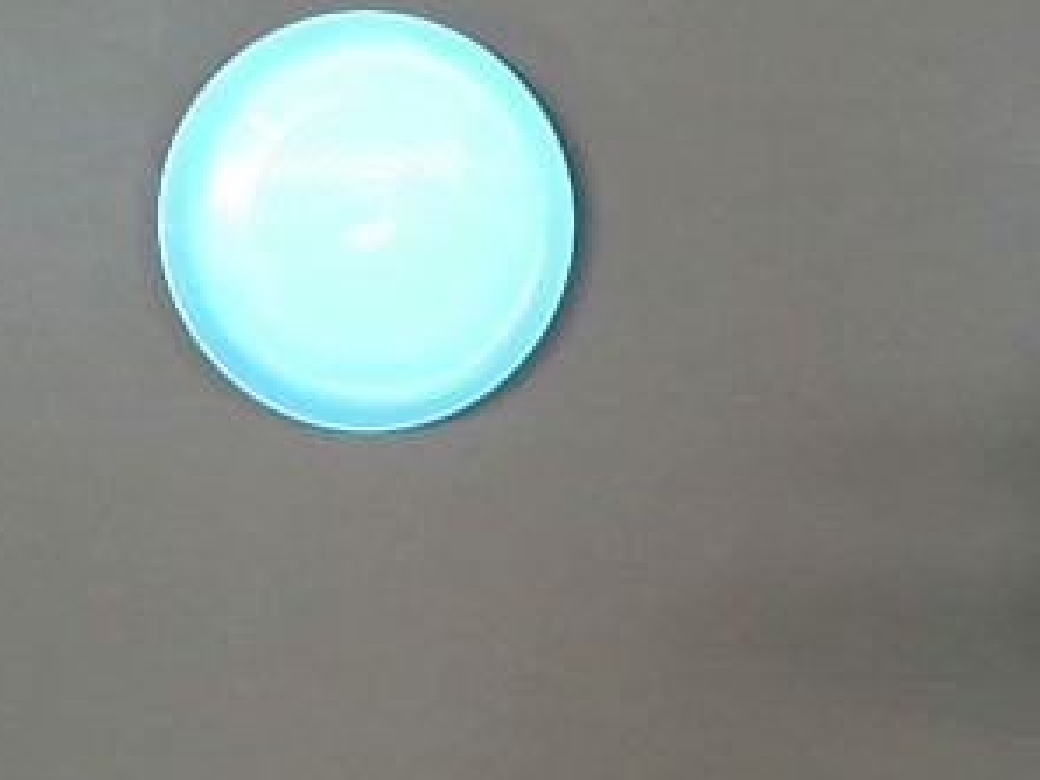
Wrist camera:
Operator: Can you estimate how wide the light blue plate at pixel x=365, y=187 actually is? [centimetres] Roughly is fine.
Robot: 19
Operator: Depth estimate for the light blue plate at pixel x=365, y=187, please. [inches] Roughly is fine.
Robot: 24
